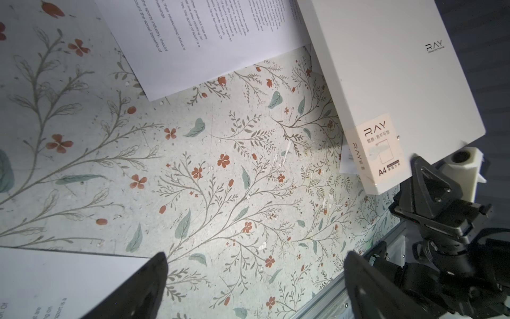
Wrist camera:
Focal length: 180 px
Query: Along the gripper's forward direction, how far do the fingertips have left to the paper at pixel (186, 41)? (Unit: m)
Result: 0.169
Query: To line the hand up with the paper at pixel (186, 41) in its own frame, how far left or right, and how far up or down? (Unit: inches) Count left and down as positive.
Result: 2.8, -4.3
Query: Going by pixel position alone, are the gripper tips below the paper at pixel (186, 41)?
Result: yes
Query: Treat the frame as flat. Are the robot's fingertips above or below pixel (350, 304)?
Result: above
